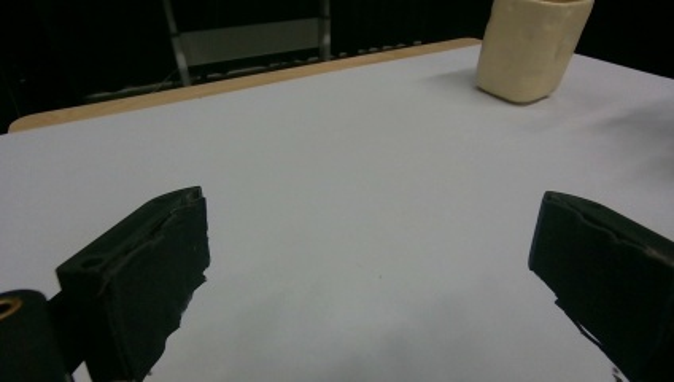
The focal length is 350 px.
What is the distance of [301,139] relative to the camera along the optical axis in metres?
0.336

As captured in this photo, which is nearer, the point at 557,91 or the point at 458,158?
the point at 458,158

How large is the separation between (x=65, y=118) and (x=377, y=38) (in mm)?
1818

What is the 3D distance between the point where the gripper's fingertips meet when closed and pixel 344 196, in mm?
155

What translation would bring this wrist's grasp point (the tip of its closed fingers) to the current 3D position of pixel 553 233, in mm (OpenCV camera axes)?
(43, 4, -29)

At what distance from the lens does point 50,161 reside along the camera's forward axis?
29.9 centimetres

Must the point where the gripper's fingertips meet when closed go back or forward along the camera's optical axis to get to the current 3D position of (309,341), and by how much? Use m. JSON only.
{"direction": "forward", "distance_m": 0.062}

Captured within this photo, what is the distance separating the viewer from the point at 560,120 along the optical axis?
0.384 metres

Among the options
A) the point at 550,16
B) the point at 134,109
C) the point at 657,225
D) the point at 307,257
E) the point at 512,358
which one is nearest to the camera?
the point at 512,358

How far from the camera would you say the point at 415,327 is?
0.598 feet

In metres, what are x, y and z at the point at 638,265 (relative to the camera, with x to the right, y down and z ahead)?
(0.058, 0.014, 0.065)

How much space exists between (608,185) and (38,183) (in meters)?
0.468

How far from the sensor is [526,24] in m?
0.364

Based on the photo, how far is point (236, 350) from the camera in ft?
0.558

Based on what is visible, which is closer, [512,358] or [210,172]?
[512,358]

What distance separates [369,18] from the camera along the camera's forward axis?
6.119 ft

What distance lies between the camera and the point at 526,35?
1.208 feet

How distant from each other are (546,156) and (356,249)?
21.8 cm

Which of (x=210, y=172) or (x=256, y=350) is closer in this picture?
(x=256, y=350)

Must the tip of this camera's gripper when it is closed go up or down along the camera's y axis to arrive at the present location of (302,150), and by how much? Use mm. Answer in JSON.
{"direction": "up", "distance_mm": 44}

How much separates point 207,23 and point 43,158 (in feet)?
5.145

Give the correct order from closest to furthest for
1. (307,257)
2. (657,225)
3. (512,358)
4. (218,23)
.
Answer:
(512,358) < (307,257) < (657,225) < (218,23)

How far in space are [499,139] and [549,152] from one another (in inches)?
1.79

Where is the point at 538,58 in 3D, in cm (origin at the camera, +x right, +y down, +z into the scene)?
(22.2, -14.5, 37.3)

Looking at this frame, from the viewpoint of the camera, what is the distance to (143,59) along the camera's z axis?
1.606 meters

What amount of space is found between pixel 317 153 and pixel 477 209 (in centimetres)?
14.5

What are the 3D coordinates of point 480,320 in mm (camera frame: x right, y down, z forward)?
(79, 71, 186)
